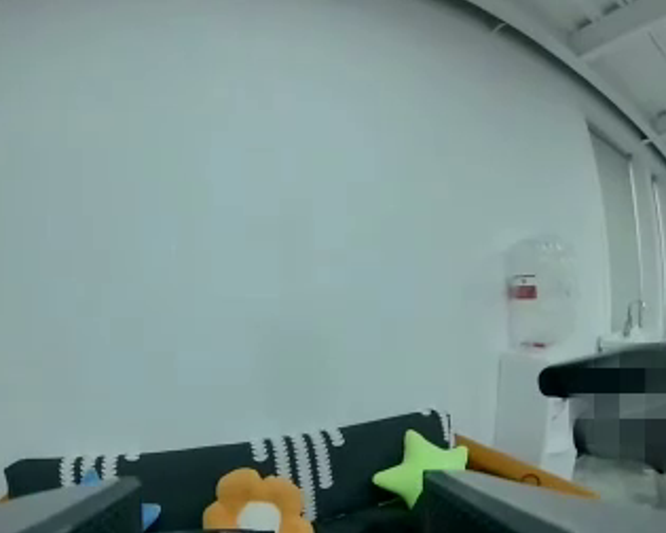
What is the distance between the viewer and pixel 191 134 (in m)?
0.922

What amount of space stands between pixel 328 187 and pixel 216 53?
61.6 centimetres

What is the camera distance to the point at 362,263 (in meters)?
1.104

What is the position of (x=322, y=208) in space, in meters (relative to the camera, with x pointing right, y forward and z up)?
(-0.033, 1.069, 0.194)

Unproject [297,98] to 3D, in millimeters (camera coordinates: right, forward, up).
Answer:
(-112, 1087, 597)

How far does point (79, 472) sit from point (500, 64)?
261.0 cm

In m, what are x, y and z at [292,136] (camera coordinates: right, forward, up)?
(-0.126, 1.060, 0.443)

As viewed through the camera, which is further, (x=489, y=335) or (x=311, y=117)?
(x=489, y=335)

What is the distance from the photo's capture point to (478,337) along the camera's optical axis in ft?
4.264

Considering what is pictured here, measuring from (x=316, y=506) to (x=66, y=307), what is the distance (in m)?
0.956

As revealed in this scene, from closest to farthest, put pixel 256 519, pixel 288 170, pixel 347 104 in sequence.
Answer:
pixel 256 519 < pixel 288 170 < pixel 347 104

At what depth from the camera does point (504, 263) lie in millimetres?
1407

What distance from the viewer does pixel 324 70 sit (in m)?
1.151

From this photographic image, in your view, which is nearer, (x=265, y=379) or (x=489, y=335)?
(x=265, y=379)

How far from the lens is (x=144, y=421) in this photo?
74.5cm

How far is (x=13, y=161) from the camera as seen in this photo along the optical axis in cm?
67.6

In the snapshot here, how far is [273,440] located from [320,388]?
0.745 feet

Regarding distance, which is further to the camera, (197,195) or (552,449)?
(552,449)

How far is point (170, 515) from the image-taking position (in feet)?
2.062

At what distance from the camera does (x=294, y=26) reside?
3.717ft

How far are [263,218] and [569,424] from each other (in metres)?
1.474

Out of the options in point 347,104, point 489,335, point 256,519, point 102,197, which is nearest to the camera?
point 256,519

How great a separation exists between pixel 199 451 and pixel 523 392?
1270 millimetres
